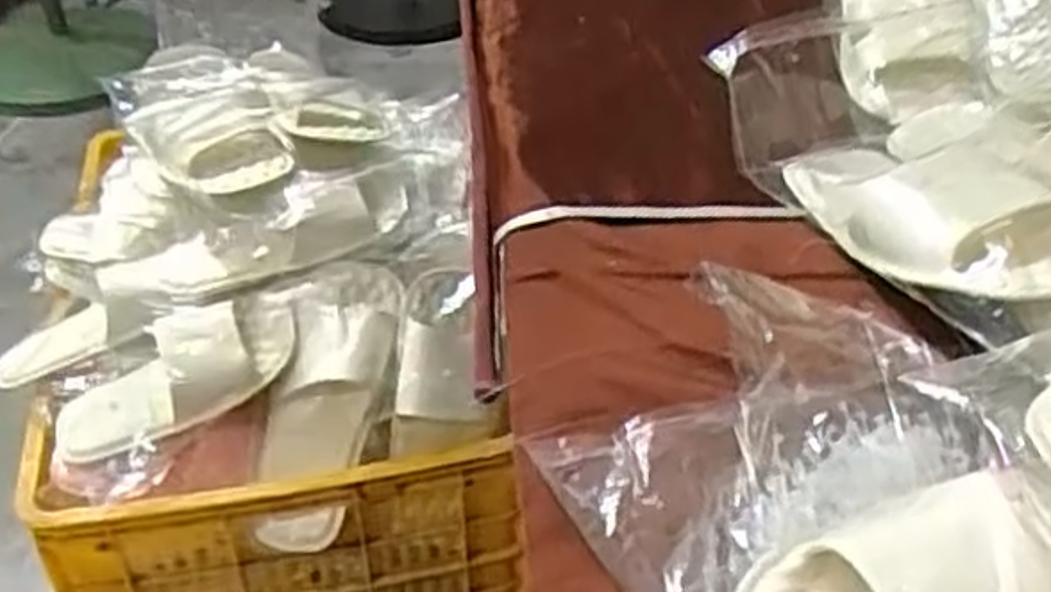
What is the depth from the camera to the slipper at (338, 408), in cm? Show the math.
Edges: (358, 263), (290, 554)
Real span across the view ~ 28.9 cm
Apparent span = sqrt((358 - 290)**2 + (554 - 263)**2) = 299 px
Focal length ~ 1120 px
Distance from the camera = focal length * real span / apparent span = 1120 * 28.9 / 299 = 108.3 cm
